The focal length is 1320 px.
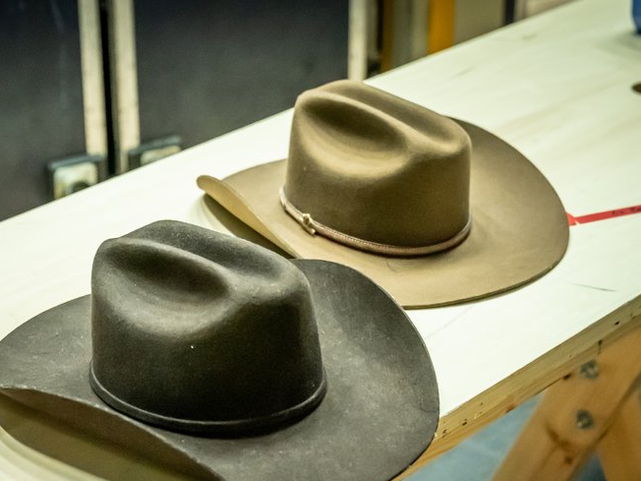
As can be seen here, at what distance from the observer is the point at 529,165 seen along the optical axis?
2.01m

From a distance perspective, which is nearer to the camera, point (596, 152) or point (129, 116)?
point (596, 152)

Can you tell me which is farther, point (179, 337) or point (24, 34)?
point (24, 34)

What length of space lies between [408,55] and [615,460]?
1.99 meters

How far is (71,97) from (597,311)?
2.01m

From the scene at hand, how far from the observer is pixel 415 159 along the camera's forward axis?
1.69m

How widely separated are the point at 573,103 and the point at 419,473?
2.86 feet

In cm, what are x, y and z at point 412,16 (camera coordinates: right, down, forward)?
(27, -66, 393)

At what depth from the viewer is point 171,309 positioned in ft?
4.55

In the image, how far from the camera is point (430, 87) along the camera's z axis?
239cm

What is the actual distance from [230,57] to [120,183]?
162 cm

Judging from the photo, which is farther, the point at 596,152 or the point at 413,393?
the point at 596,152

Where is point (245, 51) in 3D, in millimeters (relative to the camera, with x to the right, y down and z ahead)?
(-203, -508, 3584)

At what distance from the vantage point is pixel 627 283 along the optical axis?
5.67ft

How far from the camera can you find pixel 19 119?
3.30 metres

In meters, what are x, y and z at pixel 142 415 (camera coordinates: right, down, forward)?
(-0.18, 0.18, 1.35)

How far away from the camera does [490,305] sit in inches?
66.3

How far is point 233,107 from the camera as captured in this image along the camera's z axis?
364 centimetres

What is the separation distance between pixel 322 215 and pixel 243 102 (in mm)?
1930

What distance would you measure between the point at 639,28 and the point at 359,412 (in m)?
1.52

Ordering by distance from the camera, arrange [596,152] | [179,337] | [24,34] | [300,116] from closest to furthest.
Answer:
[179,337] → [300,116] → [596,152] → [24,34]

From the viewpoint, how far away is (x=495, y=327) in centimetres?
163

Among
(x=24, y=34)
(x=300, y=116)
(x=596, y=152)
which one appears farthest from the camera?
(x=24, y=34)
